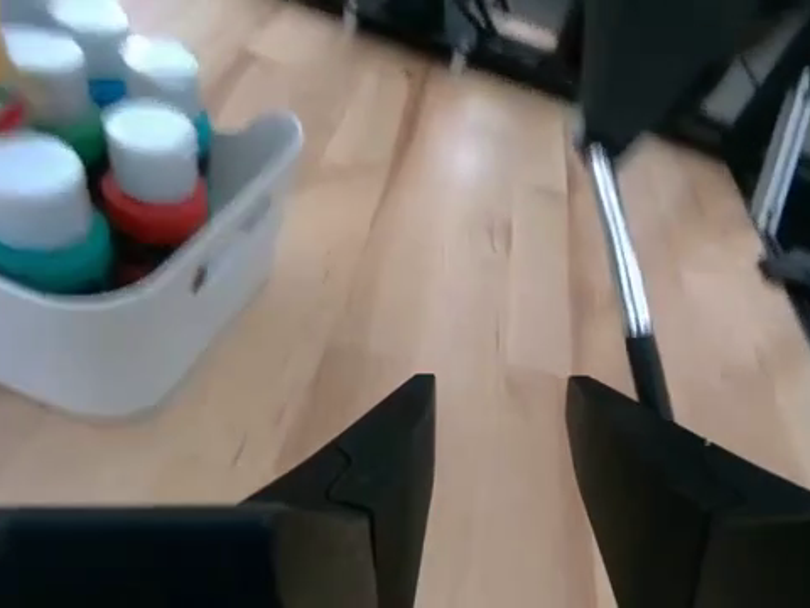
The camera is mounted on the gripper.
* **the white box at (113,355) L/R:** left
